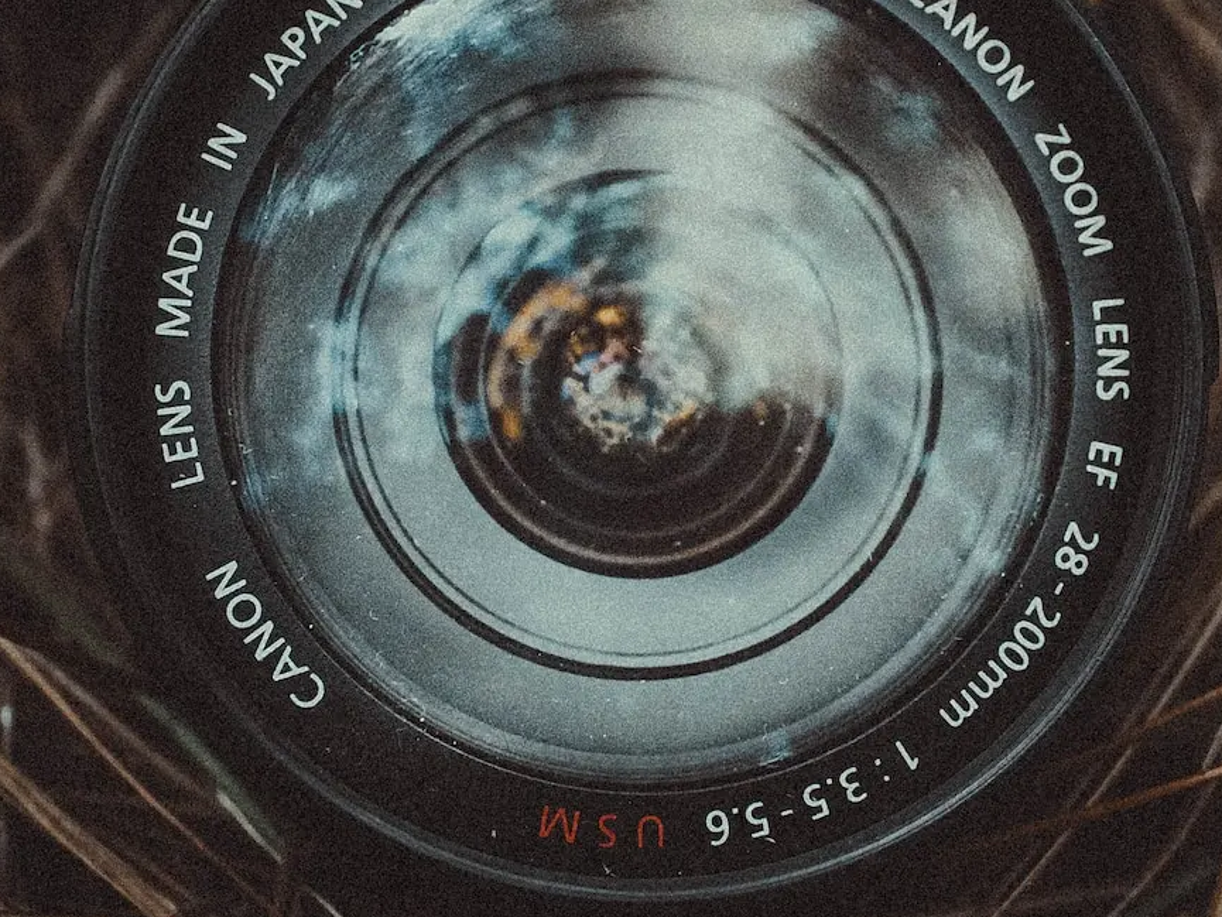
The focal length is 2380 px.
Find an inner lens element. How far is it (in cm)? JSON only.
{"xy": [642, 362], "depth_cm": 16.9}
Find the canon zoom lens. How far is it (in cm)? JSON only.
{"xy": [639, 351], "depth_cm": 16.9}
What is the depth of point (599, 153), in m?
0.17
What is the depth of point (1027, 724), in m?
0.15
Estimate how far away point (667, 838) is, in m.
0.15
